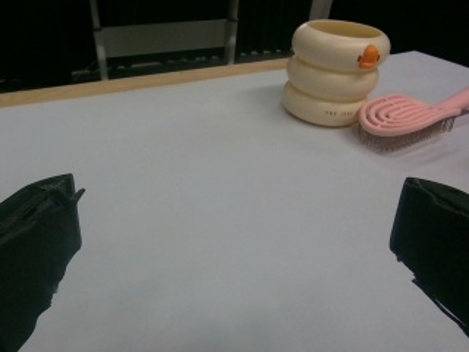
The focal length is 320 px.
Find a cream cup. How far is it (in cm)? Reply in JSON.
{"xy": [329, 84], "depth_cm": 33.9}
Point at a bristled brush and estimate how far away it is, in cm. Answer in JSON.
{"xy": [400, 121], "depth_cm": 33.0}
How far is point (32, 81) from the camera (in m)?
1.620
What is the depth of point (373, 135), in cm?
36.1
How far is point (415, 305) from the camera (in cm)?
19.7
